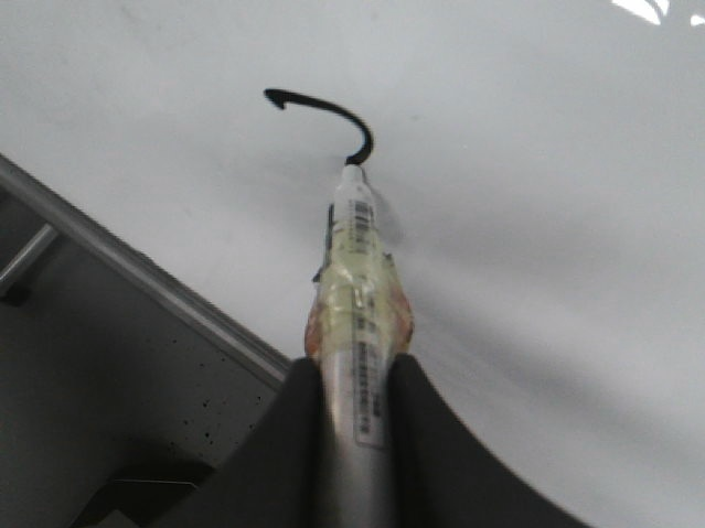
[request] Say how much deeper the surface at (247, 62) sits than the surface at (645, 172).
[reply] Around 4.0 cm deeper.
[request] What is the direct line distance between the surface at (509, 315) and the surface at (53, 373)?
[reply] Estimated: 114.7 cm.
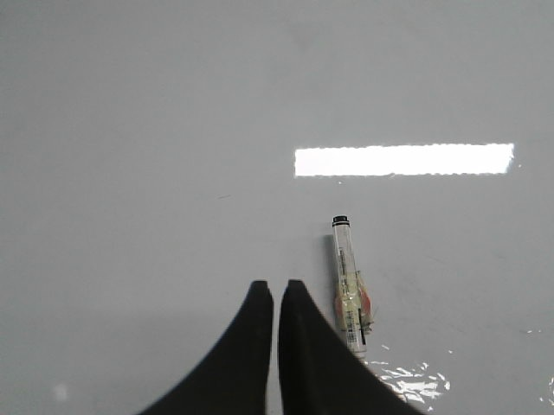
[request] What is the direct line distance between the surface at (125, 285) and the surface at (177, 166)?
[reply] Estimated: 12.1 cm.
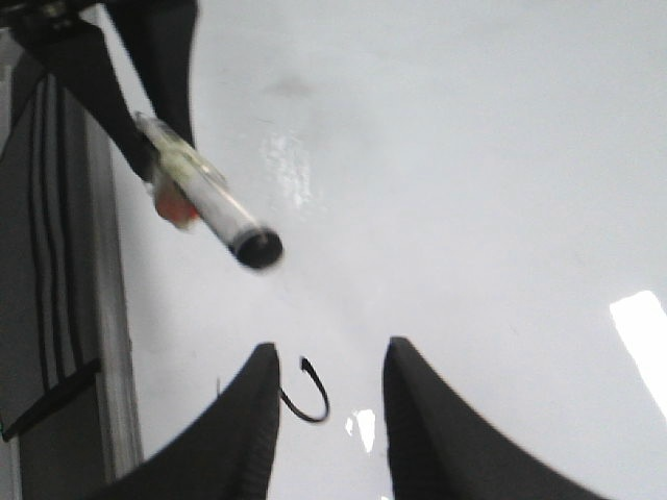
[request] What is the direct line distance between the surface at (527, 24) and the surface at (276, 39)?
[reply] Estimated: 19.5 cm.
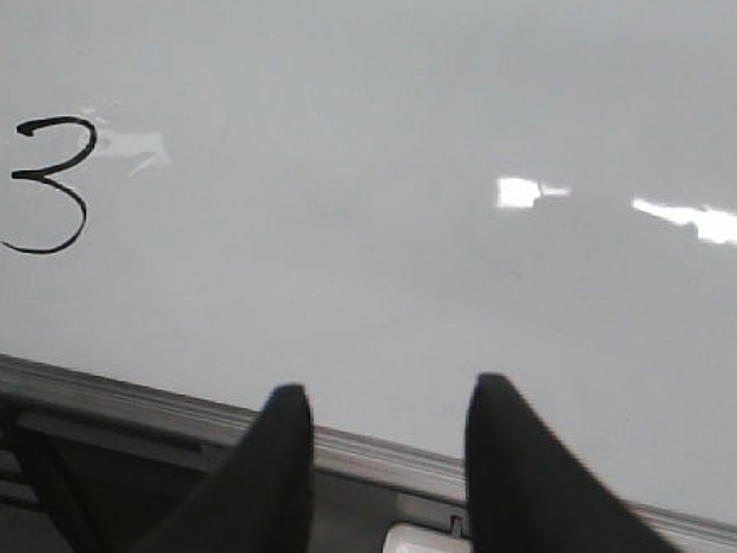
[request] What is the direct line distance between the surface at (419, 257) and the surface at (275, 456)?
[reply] Estimated: 27.4 cm.
